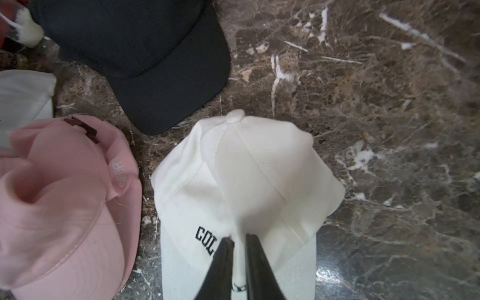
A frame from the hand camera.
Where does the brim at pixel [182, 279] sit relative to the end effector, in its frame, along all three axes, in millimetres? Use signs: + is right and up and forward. -68, -131, +51
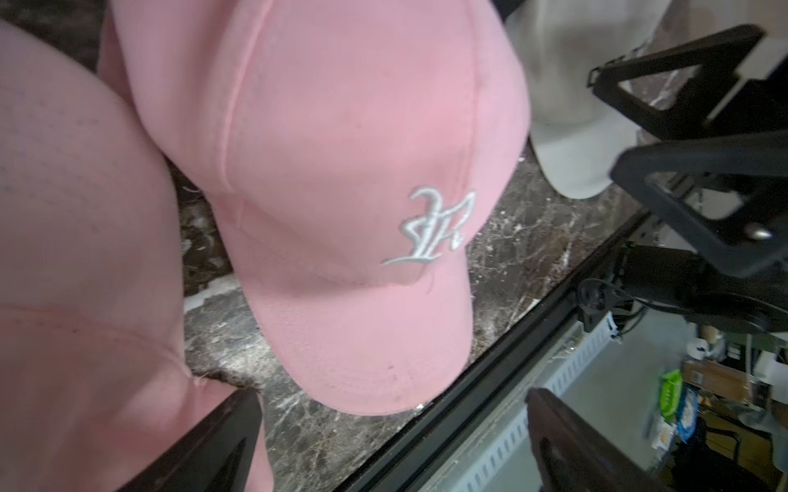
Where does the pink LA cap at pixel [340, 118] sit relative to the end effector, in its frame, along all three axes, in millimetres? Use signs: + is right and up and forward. -15, +82, +27
